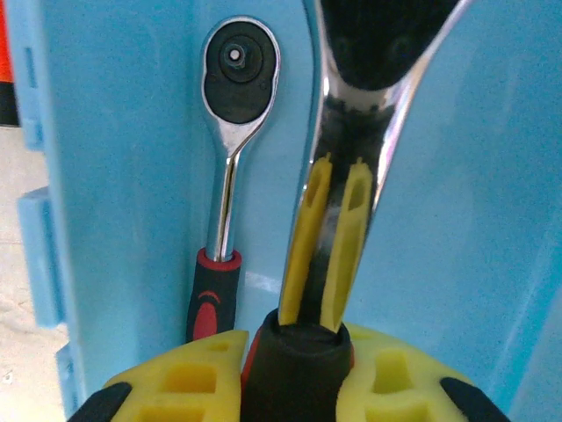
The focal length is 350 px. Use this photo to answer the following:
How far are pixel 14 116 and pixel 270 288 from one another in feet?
0.40

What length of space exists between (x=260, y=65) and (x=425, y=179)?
2.81 inches

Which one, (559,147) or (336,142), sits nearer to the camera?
(336,142)

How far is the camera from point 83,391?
3.36 inches

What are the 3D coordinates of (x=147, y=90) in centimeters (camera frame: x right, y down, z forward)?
(-3.3, -3.1, 8.8)

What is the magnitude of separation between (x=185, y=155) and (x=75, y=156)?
4.8cm

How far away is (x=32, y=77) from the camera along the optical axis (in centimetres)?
6.3

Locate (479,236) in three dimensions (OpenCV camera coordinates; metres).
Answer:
(0.078, 0.009, 0.132)

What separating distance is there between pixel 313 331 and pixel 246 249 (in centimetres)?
8.1

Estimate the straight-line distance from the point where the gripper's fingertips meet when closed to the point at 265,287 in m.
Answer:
0.06

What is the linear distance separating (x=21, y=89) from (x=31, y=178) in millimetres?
105

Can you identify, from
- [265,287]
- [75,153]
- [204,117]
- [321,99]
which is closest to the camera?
[321,99]

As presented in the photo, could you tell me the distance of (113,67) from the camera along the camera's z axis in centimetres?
7.6

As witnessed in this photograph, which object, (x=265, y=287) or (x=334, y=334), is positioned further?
(x=265, y=287)

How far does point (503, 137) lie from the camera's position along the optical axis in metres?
0.12

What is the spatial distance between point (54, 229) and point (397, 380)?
0.08 meters

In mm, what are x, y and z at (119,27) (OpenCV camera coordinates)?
(-35, -41, 77)

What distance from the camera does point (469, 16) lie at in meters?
0.11

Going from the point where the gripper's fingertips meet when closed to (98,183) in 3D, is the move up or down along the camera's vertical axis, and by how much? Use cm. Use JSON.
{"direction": "up", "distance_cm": 4.2}

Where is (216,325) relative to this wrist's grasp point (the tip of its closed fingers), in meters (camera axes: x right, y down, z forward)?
(-0.026, 0.010, 0.045)

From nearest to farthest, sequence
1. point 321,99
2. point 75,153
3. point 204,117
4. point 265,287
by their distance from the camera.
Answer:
point 321,99 → point 75,153 → point 204,117 → point 265,287

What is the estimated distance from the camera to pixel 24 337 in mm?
180

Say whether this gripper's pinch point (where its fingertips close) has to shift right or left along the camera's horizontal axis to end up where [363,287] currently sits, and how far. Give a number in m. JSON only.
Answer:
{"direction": "right", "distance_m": 0.034}

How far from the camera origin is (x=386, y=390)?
65 millimetres

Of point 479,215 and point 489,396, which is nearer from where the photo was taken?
point 479,215

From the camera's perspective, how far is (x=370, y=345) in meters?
0.07

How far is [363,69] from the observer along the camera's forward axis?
0.151 feet
